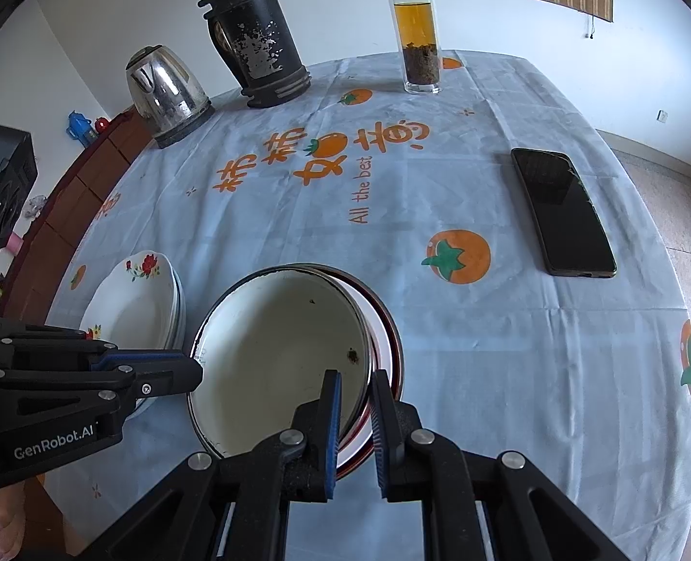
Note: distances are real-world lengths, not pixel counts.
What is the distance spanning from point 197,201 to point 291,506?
369 mm

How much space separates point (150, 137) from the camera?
191.2cm

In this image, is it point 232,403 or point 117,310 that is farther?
point 117,310

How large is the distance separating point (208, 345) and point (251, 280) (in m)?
0.05

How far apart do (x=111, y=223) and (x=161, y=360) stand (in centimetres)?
49.7

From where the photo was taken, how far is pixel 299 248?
0.882 ft

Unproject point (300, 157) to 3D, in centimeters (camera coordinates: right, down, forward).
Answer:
(-5.6, -15.5, 34.9)

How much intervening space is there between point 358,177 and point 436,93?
9.25 inches

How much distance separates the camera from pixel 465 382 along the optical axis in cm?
17.6

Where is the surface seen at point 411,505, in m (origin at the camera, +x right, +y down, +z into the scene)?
(0.041, 0.139, 0.142)

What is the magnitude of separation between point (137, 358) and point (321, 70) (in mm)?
669

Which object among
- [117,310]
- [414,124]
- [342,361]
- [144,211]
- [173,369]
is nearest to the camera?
[173,369]

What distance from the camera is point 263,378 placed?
17.2cm

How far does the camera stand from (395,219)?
0.26 meters

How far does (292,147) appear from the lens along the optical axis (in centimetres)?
36.9

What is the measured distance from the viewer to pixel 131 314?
262mm

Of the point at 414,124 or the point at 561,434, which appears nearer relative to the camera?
the point at 561,434

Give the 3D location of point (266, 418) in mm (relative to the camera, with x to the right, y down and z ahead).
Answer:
(-47, 81, 158)

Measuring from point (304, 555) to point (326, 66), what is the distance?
31.45 inches

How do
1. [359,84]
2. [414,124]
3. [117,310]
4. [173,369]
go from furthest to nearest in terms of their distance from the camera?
[359,84]
[414,124]
[117,310]
[173,369]

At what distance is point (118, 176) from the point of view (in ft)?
5.52

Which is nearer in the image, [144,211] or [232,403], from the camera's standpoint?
[232,403]

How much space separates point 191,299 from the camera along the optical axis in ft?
0.89
